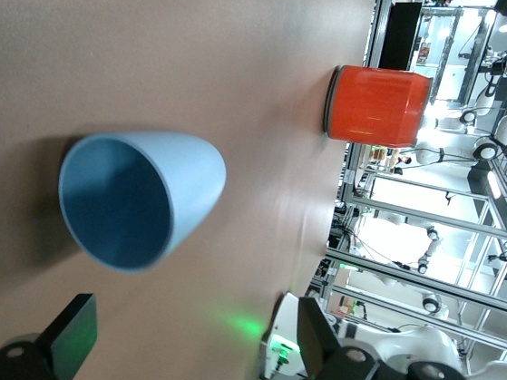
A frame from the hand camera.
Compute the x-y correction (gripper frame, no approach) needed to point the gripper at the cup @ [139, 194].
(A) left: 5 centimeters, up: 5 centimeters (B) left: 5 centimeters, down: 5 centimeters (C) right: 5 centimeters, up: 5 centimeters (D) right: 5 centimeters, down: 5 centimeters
A
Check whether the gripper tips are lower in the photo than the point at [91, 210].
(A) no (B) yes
B
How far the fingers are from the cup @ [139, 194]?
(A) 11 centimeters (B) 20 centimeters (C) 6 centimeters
A
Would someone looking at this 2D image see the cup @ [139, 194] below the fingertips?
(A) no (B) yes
A
